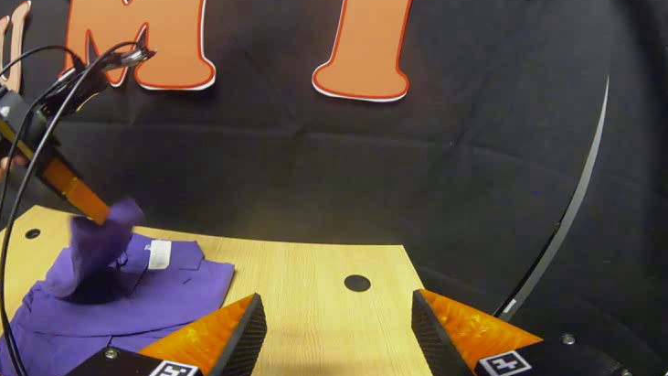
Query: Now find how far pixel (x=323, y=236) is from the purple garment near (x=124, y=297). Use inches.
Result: 17.7 inches
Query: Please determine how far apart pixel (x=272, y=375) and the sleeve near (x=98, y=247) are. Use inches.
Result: 12.8 inches
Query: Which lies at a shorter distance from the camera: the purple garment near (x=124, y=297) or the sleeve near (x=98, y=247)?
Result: The sleeve
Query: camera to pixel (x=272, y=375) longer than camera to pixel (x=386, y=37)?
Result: No
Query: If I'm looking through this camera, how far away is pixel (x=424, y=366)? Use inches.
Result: 14.1 inches
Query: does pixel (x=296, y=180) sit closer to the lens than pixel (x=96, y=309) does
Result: No
